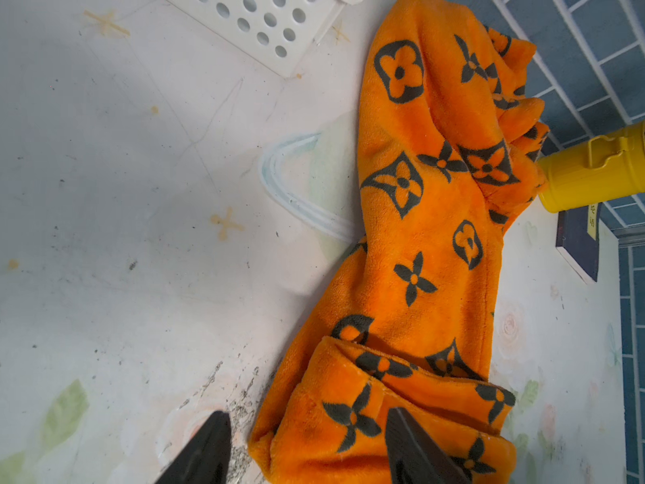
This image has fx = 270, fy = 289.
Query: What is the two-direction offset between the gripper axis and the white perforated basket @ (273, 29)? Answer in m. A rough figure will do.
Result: left 0.03; up 0.13
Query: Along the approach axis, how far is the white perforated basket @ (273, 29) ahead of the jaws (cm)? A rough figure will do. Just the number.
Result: 17
